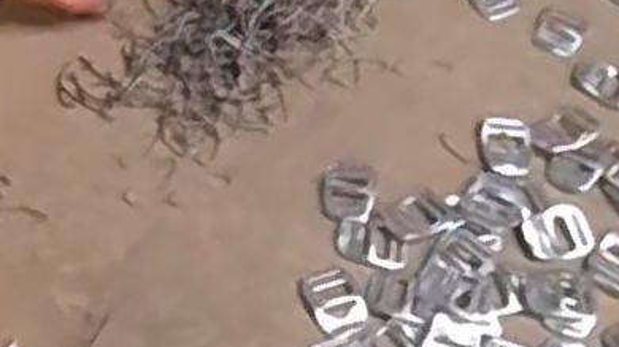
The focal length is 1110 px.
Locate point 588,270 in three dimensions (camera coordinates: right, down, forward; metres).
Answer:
(0.150, 0.052, 0.617)

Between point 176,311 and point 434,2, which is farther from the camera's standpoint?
point 434,2

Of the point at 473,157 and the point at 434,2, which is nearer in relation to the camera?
the point at 473,157

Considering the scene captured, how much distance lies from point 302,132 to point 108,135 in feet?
0.365

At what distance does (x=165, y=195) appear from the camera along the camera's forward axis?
606mm

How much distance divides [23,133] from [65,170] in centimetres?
3.5

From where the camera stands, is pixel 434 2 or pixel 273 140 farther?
pixel 434 2

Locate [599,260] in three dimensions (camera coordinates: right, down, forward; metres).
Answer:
(0.157, 0.048, 0.621)

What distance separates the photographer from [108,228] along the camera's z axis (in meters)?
0.585

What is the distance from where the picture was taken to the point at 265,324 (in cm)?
57.4

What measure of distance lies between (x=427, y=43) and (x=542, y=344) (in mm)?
206

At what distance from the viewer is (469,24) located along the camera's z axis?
0.706m

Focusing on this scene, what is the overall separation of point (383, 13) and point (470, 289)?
196 mm

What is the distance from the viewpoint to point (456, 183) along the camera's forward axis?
633 mm

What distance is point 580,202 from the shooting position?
2.098 ft

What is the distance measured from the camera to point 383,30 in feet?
2.262

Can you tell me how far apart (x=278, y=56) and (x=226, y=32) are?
0.034 m

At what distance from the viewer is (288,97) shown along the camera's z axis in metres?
0.653

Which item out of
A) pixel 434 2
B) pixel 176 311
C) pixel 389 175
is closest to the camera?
pixel 176 311

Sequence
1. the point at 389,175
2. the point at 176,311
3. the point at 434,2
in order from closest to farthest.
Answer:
1. the point at 176,311
2. the point at 389,175
3. the point at 434,2

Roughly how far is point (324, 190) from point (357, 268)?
5.0cm

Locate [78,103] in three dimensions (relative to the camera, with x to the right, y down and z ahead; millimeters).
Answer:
(-133, -40, 629)

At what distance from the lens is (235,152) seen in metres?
0.628
